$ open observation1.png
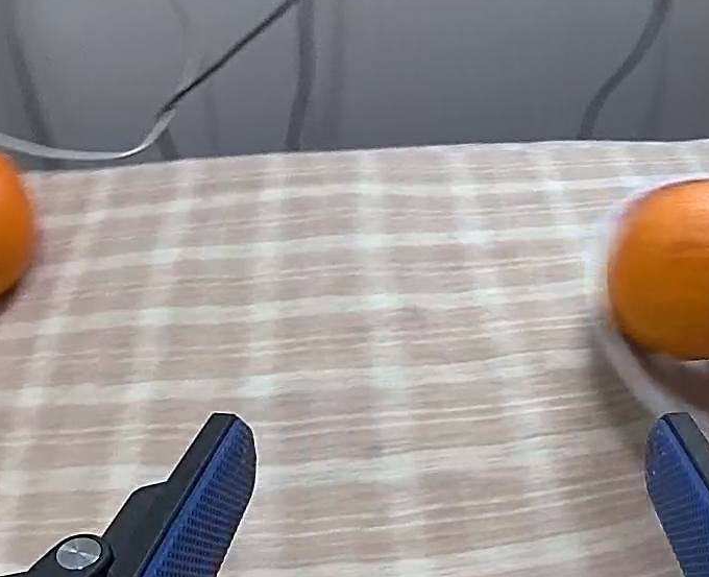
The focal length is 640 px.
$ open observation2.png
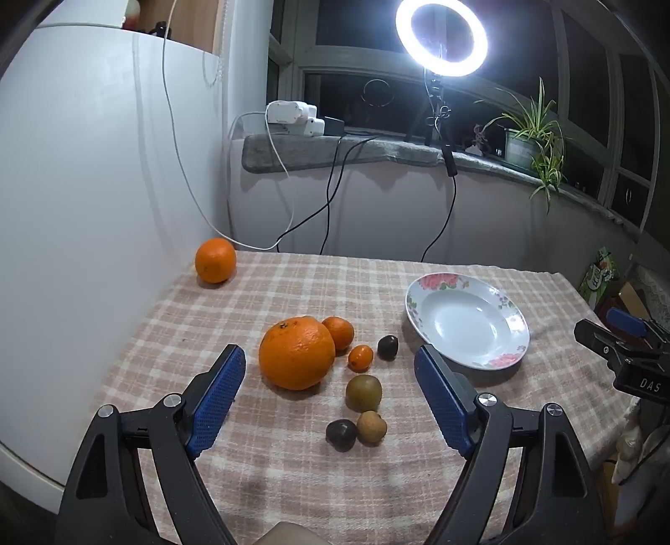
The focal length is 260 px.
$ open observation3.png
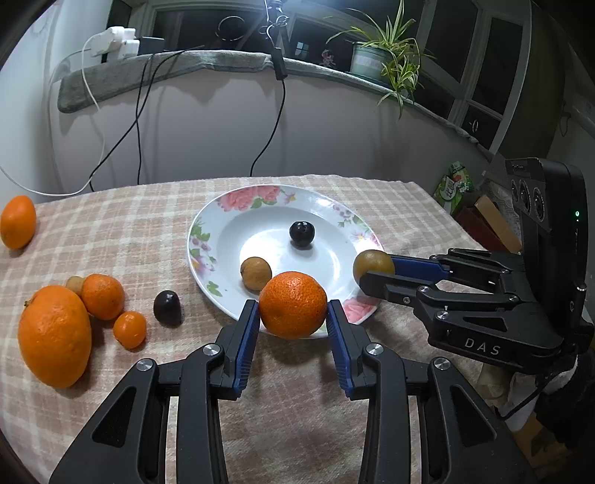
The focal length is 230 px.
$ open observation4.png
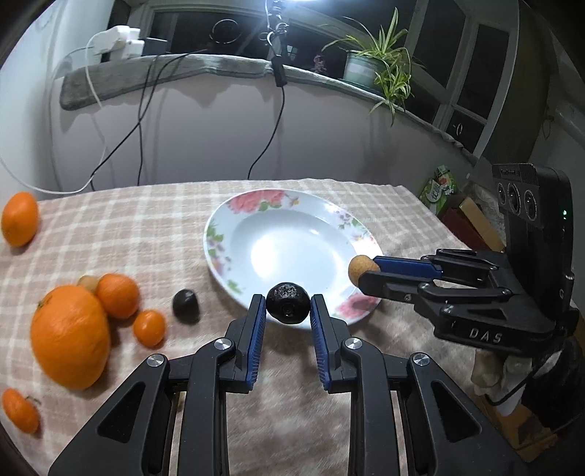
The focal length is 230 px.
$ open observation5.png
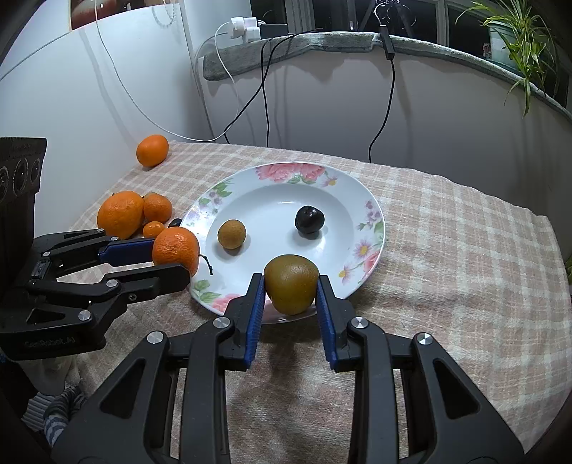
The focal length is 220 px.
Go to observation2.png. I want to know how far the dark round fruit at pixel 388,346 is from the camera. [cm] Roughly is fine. The camera is 27 centimetres from the dark round fruit at pixel 388,346.
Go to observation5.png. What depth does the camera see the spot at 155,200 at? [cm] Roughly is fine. I'd say 24 centimetres.
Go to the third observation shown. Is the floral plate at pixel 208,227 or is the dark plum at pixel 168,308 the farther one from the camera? The floral plate is further.
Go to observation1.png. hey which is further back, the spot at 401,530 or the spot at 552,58 That would be the spot at 552,58.
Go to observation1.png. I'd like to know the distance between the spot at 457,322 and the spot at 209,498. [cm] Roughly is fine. Somewhere around 18 centimetres.
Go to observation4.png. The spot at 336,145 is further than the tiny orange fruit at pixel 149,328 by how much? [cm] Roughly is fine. The spot at 336,145 is farther by 41 centimetres.
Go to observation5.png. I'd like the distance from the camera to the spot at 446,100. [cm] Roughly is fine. It's 27 centimetres away.
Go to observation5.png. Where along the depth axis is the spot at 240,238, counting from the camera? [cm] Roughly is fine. Maybe 19 centimetres.
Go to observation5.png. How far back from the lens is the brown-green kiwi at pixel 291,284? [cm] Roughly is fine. Around 11 centimetres.
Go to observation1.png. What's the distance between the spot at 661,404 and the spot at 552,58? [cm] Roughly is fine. I get 38 centimetres.
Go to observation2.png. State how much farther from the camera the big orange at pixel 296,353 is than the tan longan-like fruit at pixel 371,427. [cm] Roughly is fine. by 3 centimetres
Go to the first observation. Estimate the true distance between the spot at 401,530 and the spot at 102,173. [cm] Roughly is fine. Approximately 26 centimetres.
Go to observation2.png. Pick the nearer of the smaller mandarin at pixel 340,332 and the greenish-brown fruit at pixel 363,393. The greenish-brown fruit, I think.
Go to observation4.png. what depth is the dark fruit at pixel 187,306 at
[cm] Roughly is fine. It's roughly 15 centimetres from the lens.
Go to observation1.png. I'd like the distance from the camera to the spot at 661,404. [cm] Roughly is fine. It's about 19 centimetres away.
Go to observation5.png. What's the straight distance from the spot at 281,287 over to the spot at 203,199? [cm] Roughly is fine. roughly 15 centimetres
